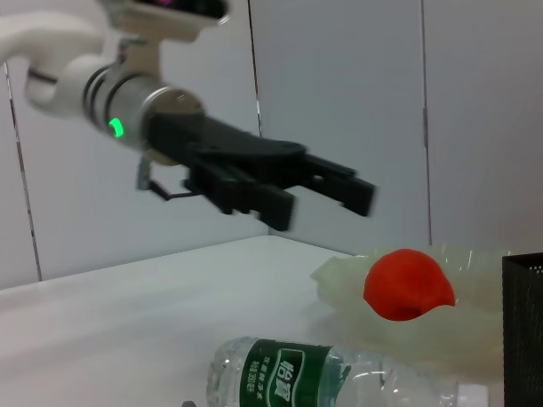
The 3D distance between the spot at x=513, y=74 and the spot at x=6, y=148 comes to 26.7 inches.
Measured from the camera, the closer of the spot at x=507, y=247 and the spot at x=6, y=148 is the spot at x=507, y=247.
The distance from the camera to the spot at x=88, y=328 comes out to 23.7 inches.
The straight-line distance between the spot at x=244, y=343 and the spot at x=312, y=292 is 11.4 inches.
